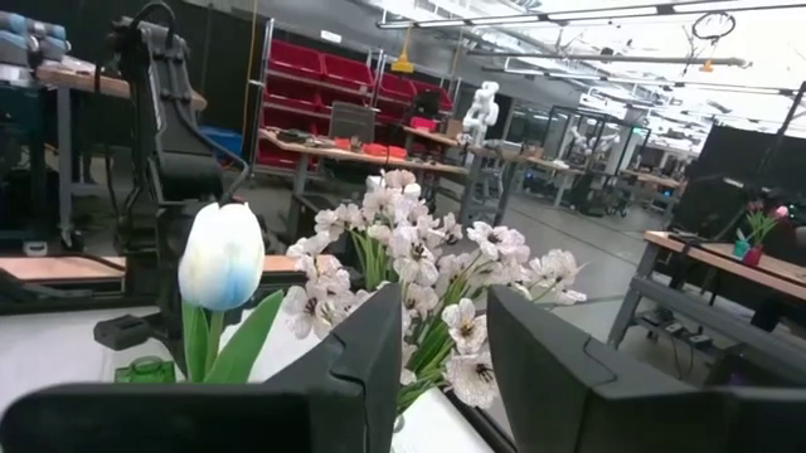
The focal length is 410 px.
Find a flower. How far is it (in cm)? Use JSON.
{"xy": [224, 249], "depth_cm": 16.6}
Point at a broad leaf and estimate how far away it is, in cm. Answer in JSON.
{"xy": [233, 364], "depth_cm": 16.1}
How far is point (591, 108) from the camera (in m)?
5.640
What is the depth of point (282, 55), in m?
3.778
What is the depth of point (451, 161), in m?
4.063
